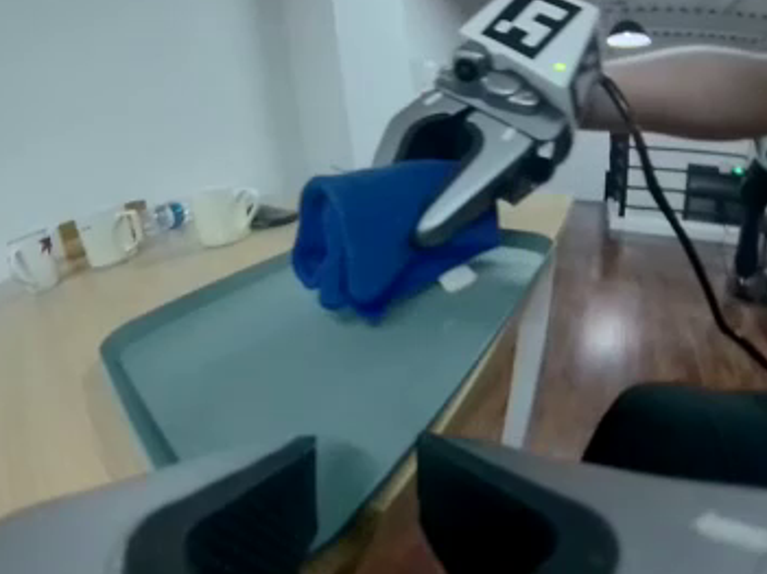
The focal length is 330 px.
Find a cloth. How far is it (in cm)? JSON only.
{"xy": [355, 252], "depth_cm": 17.0}
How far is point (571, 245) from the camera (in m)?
2.022
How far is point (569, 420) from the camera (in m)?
0.827
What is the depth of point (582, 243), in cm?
202.9
